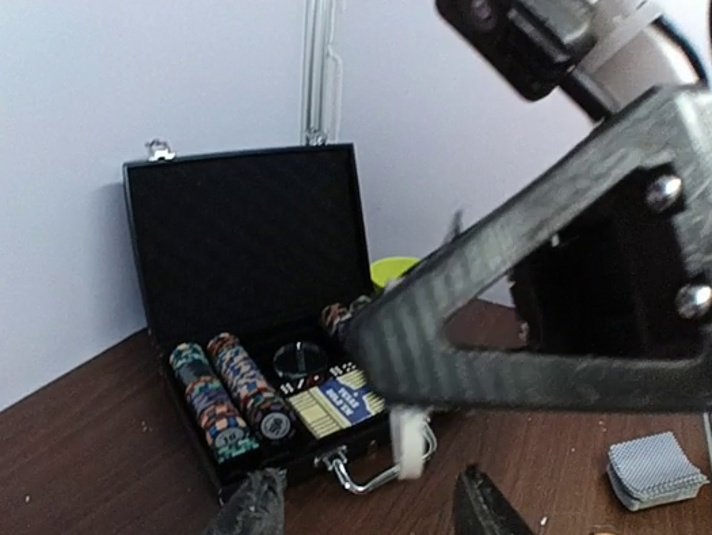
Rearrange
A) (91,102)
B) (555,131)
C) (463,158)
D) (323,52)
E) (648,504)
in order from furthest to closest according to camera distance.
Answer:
(323,52), (463,158), (555,131), (91,102), (648,504)

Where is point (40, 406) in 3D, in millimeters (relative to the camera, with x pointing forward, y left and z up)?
(403, 346, -153)

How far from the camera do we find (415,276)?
0.270ft

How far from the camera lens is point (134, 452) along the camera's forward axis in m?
0.37

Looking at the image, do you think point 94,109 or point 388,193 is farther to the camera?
point 388,193

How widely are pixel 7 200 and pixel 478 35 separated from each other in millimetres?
463

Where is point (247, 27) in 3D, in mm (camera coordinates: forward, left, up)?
(601, 162, 354)

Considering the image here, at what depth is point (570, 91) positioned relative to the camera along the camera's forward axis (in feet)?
0.39

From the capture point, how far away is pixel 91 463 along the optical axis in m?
0.35

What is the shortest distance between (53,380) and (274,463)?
0.30 metres

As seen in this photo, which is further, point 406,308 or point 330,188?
point 330,188

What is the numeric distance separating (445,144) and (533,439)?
46.4cm

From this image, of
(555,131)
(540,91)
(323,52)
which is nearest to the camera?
(540,91)

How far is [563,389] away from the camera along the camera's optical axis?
76mm

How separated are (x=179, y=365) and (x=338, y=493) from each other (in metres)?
0.21

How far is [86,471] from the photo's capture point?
0.34 meters

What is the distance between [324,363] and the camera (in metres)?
0.51

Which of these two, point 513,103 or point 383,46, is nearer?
point 513,103

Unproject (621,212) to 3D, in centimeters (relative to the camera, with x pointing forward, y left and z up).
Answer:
(8.0, -5.3, 1.1)

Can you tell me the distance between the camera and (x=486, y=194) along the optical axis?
2.260 feet

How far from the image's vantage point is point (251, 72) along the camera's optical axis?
63.9 centimetres

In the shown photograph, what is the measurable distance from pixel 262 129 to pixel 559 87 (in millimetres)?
637

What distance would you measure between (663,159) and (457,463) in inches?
15.14
